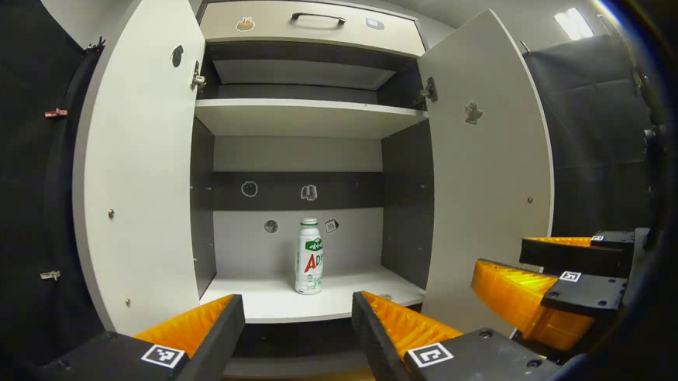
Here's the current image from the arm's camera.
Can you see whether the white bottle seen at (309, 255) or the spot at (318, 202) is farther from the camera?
the spot at (318, 202)

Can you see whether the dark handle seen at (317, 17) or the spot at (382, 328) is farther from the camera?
the dark handle seen at (317, 17)

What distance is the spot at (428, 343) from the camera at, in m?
0.087 metres

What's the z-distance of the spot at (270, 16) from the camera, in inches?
15.7 inches

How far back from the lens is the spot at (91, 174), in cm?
11.5 centimetres

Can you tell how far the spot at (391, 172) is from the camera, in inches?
27.6 inches

